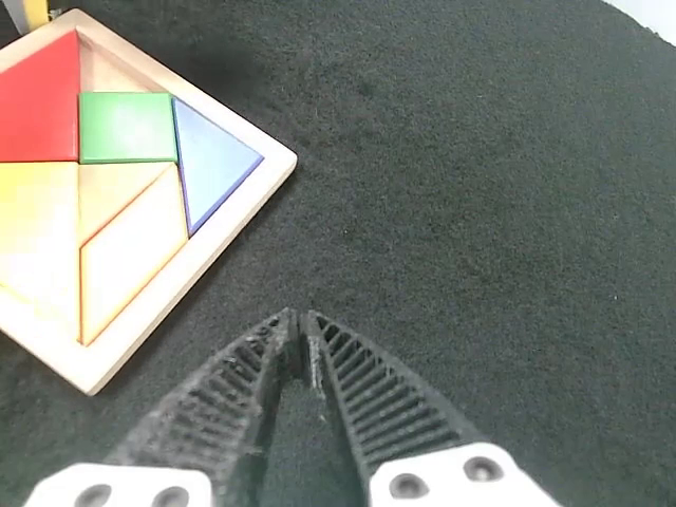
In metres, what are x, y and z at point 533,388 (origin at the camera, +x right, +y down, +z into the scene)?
(0.083, 0.058, 0.198)

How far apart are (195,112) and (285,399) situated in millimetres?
126

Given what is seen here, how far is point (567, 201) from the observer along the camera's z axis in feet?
0.810

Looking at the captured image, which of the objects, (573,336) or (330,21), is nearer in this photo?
(573,336)

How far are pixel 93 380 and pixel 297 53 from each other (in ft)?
0.574

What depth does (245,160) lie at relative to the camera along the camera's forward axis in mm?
204

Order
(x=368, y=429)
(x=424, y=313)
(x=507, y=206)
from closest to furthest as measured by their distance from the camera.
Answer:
1. (x=368, y=429)
2. (x=424, y=313)
3. (x=507, y=206)

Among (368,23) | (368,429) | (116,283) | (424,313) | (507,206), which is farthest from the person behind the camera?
(368,23)

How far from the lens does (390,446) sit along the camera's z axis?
0.089 meters

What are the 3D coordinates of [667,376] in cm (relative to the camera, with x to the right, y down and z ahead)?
(15.2, 5.9, 21.7)

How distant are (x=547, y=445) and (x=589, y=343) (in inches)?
2.04

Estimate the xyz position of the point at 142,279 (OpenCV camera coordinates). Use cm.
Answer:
(-6.8, 1.2, 17.2)

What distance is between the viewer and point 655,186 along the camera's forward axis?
0.269m

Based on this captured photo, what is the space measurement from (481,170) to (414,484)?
188mm

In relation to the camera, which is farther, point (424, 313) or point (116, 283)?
point (424, 313)

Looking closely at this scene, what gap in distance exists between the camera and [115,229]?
177 millimetres

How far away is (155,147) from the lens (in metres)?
0.196

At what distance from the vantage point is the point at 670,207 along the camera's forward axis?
265 millimetres

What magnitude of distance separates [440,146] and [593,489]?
0.161m

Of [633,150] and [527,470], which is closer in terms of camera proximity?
[527,470]

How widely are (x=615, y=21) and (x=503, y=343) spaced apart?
26.3cm

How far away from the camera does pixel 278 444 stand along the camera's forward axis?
0.163 m

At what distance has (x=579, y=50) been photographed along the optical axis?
0.997 ft
